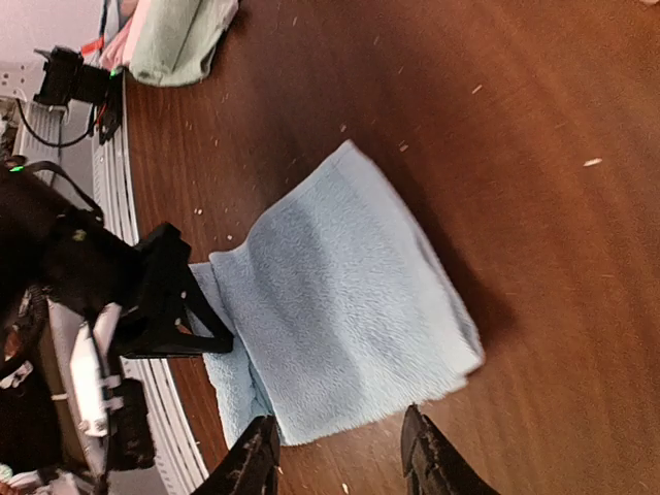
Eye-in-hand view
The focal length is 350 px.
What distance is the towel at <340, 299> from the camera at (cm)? 21.4 cm.
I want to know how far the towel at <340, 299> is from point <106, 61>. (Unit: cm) 48.3 cm.
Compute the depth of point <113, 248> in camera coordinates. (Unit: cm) 17.2 cm.
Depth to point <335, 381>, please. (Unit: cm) 21.4 cm.
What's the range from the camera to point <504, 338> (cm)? 16.8 cm.
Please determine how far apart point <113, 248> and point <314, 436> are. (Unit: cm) 17.6 cm.
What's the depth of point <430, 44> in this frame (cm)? 18.8 cm.
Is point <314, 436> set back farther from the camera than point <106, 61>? No.
